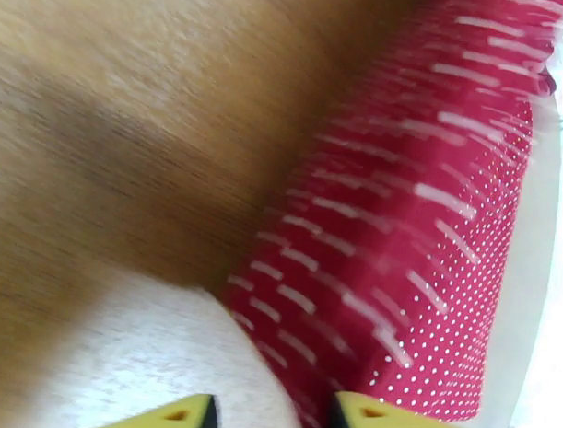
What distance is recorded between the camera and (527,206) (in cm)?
43.4

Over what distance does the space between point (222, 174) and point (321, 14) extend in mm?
96

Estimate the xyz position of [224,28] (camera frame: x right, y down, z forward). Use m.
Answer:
(-0.022, -0.072, 0.136)

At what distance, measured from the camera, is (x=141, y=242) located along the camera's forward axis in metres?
0.121

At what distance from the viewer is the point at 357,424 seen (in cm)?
7.1

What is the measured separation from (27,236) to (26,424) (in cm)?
6.5

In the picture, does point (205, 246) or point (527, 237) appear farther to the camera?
point (527, 237)

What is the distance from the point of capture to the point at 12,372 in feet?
0.298

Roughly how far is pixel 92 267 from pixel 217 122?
0.067 meters

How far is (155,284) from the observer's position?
0.408ft

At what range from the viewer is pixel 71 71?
102 mm

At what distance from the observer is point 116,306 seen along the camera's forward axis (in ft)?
0.379

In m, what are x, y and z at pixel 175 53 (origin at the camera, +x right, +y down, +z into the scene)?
(-0.037, -0.056, 0.124)

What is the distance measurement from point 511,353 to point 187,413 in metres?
0.517

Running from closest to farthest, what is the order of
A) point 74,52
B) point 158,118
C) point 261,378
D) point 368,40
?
1. point 74,52
2. point 158,118
3. point 261,378
4. point 368,40

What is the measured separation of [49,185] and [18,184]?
0.010 metres

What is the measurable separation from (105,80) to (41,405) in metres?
0.109

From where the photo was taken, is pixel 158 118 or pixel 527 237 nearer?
pixel 158 118

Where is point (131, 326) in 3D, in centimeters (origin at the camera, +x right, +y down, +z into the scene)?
(-5.0, 3.8, 11.9)

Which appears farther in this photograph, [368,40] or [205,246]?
[368,40]

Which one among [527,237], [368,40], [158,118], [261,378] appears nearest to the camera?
[158,118]

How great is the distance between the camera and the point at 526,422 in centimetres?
59.5

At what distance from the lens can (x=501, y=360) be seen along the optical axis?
1.313 feet
